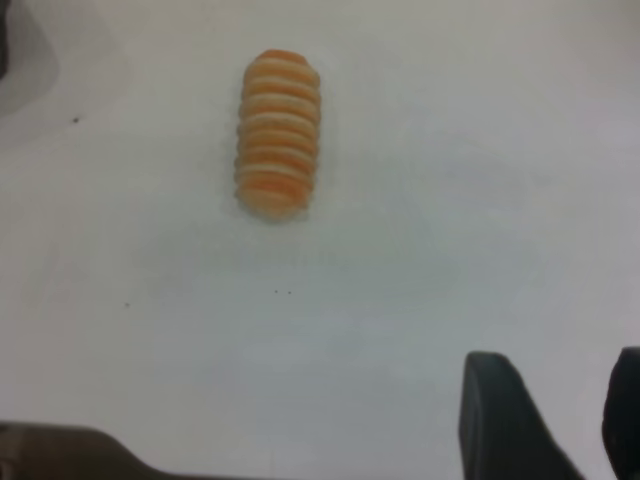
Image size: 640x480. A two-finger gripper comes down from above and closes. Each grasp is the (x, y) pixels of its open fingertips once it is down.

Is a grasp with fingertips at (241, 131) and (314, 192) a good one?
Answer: No

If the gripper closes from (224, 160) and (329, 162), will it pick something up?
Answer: Yes

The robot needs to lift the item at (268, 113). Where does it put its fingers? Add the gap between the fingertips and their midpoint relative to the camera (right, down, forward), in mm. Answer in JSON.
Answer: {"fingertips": [[226, 137], [332, 139]], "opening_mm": 84, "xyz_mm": [-28, -85, 485]}

